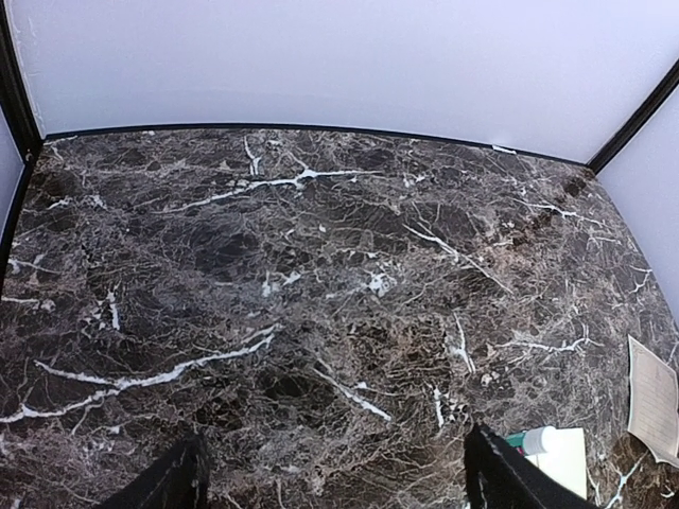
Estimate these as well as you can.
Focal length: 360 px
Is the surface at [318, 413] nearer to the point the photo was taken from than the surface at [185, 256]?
Yes
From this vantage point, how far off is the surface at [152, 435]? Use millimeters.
247
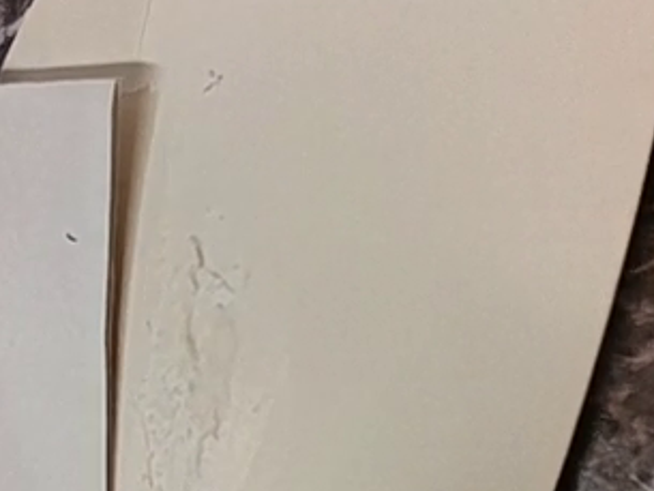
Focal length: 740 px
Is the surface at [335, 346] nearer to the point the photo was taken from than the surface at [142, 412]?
Yes
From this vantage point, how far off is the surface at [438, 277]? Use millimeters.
96
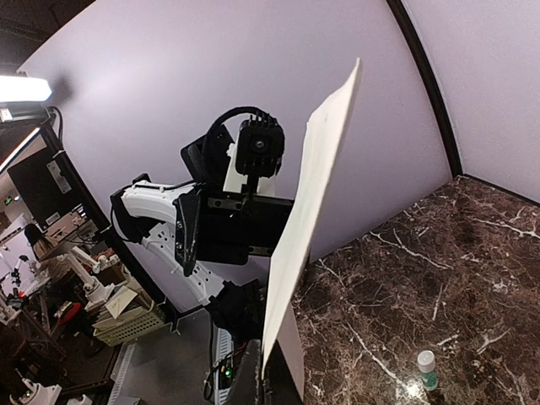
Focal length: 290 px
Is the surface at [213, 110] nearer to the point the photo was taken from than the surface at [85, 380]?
Yes
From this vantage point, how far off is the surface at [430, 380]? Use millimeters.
306
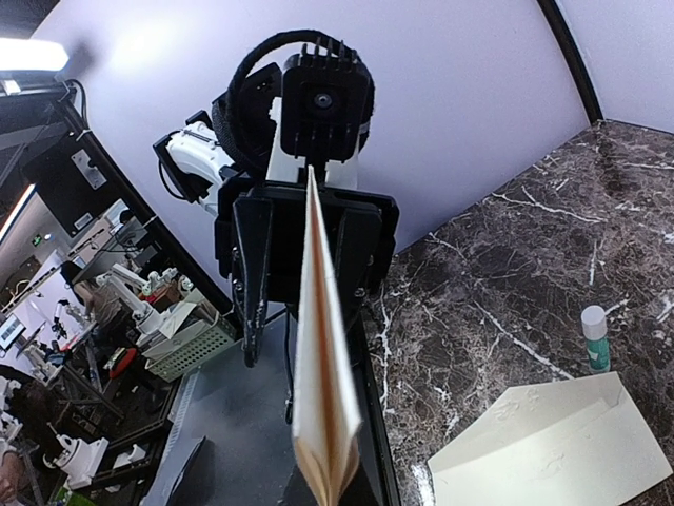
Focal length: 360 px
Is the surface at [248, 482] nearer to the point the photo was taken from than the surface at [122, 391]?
Yes
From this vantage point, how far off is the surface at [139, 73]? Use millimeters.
610
